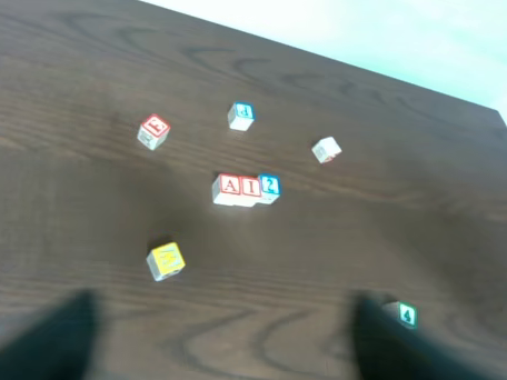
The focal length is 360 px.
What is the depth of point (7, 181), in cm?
40.5
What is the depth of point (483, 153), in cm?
83.0
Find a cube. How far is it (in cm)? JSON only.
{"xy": [155, 128], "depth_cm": 47.9}
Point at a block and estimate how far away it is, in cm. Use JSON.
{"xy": [165, 259], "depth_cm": 39.8}
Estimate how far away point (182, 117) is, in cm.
54.5
